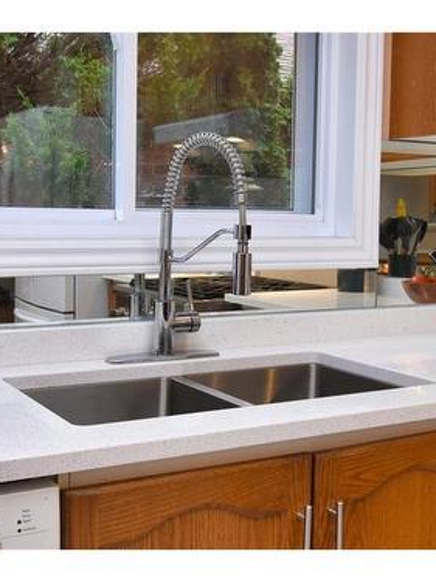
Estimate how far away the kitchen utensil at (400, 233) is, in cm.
216.4
